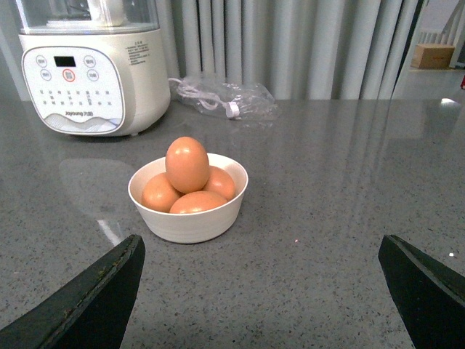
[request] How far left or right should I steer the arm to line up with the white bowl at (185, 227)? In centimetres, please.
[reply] left 4.9 centimetres
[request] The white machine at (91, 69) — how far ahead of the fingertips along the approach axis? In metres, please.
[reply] ~0.349 metres
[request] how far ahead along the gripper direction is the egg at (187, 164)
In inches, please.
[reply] ~6.2 inches
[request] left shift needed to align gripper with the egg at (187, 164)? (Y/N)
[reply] Y
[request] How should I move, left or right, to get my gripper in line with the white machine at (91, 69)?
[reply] left
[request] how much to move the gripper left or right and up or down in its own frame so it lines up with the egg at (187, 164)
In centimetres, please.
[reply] left 4.9 centimetres and down 5.1 centimetres
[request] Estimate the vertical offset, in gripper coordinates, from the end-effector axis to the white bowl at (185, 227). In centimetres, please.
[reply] down 9.1 centimetres
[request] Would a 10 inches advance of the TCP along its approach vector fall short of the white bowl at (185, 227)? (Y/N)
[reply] N
